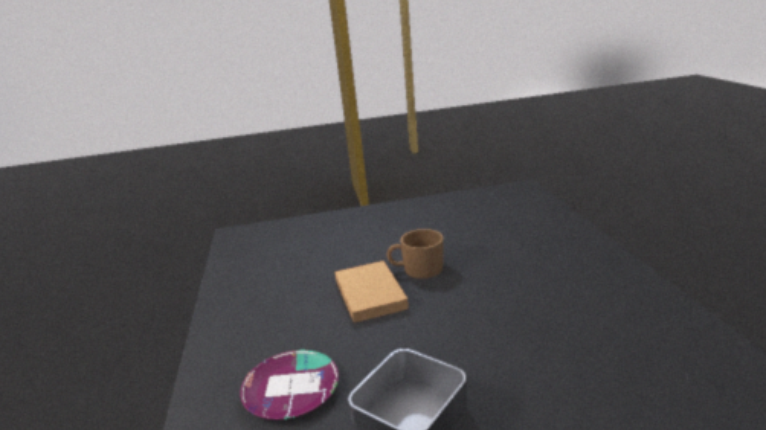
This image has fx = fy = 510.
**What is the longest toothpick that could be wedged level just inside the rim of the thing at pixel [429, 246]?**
0.082 meters.

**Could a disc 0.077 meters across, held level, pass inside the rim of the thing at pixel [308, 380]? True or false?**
True.

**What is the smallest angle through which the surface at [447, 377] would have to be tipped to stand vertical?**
0 deg.

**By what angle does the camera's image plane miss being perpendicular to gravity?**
66 deg.

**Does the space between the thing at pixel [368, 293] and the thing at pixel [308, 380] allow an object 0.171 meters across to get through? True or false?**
False.

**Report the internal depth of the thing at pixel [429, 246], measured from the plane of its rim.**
0.071 meters.

